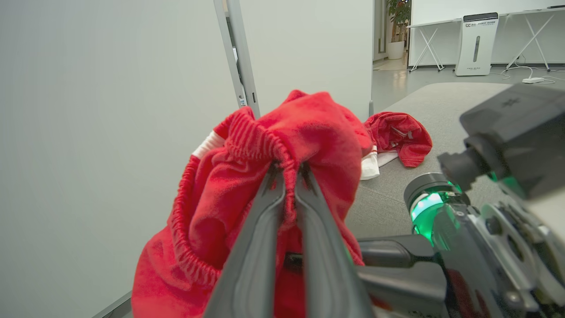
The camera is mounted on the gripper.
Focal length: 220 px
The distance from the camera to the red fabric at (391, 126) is 0.463 m.
